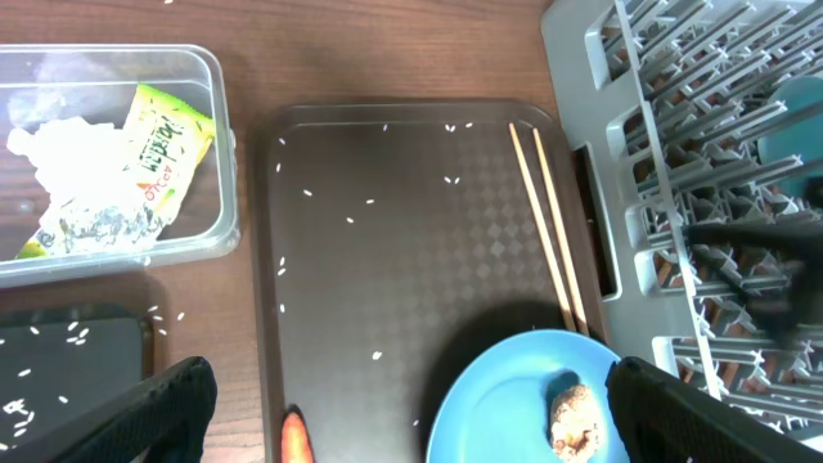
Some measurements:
how far left or right do the fingers have to go to be in line with the chopstick at (516, 139)

right 9.9 cm

What's the remaining forward stroke to the chopstick at (516, 139)?

approximately 33.9 cm

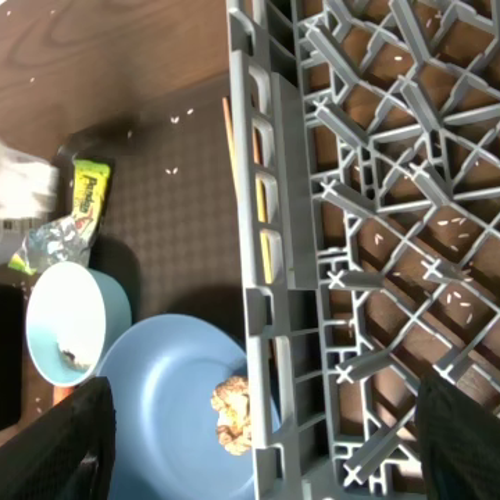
how far left or right do the fingers have to go to be in line with the light-blue cup

left 20.3 cm

What's the remaining forward stroke to the light-blue cup?

approximately 32.8 cm

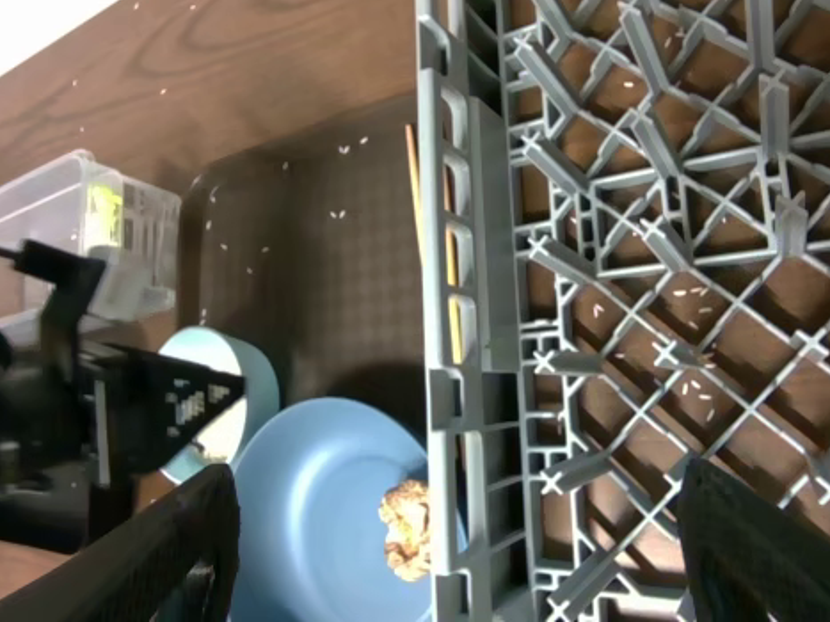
how far left or right do the fingers have to go to be in line with the light-blue cup at (198, 345)

left 20.8 cm

What's the remaining forward stroke to the light-blue cup at (198, 345)?

approximately 31.8 cm

